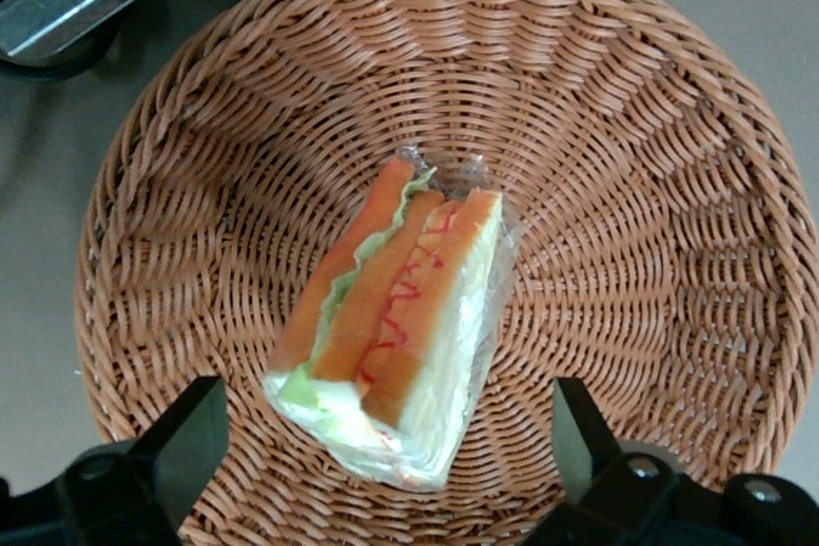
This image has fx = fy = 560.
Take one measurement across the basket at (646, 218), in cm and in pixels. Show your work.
Actual size ≈ 28.3 cm
Opposite edges: (82, 242), (816, 242)
Size in the image = 816 - 82 = 734 px
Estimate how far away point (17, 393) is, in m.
0.274
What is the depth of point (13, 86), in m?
0.253
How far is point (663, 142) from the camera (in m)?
0.236
